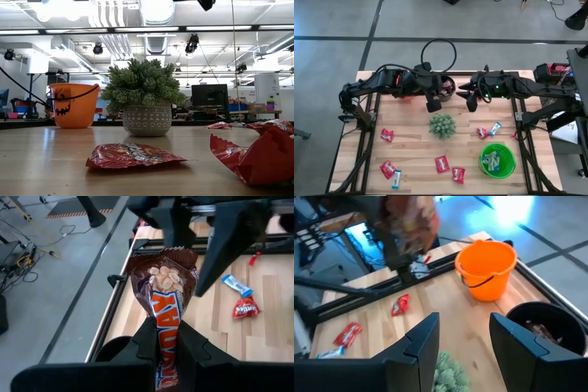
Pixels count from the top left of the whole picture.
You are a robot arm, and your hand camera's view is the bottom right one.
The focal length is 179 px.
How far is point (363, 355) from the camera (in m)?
0.508
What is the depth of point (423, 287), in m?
0.657
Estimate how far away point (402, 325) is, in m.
0.555
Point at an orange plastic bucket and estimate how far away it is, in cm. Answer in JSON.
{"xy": [486, 268], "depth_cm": 59.0}
